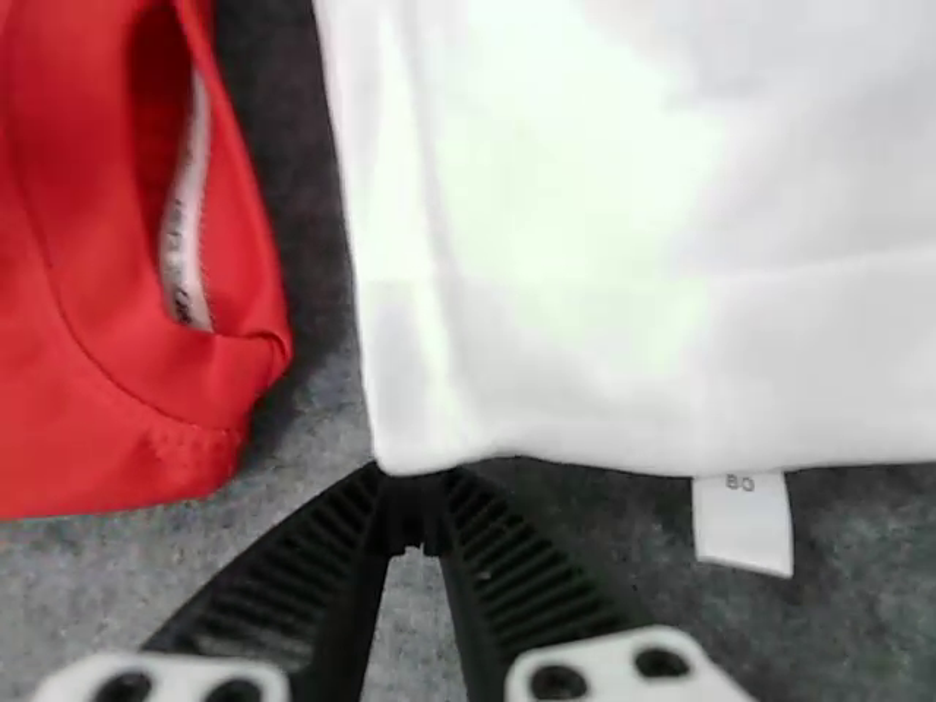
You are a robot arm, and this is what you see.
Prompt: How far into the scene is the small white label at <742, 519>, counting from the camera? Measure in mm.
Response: 122 mm

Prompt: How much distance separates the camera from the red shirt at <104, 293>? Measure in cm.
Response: 13.4 cm

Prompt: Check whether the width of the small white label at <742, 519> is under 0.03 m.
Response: Yes

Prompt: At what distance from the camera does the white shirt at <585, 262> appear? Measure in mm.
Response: 126 mm

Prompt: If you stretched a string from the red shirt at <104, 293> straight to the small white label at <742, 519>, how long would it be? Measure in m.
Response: 0.131 m

